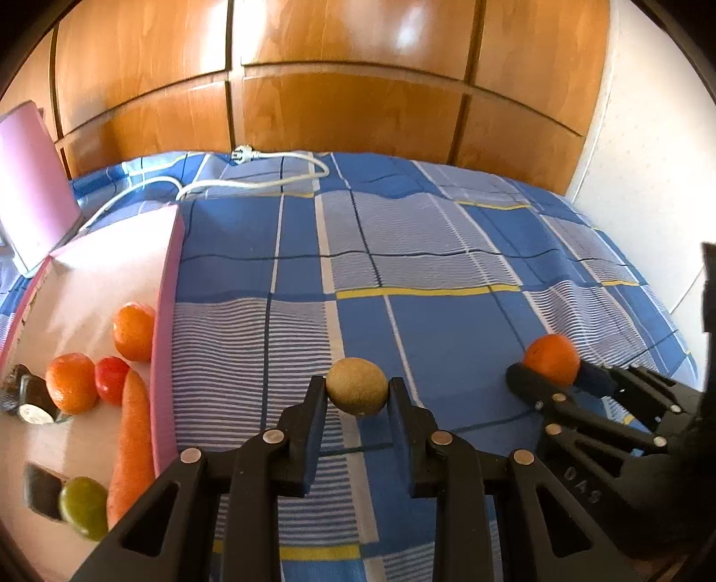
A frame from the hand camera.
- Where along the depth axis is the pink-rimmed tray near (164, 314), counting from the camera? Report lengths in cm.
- 13.6cm
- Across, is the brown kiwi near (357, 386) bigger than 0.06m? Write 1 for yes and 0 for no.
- 0
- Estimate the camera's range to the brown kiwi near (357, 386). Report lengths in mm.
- 109mm
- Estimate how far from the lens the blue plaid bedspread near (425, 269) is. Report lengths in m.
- 0.218m
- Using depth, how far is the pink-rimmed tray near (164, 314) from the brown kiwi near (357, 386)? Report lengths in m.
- 0.122m
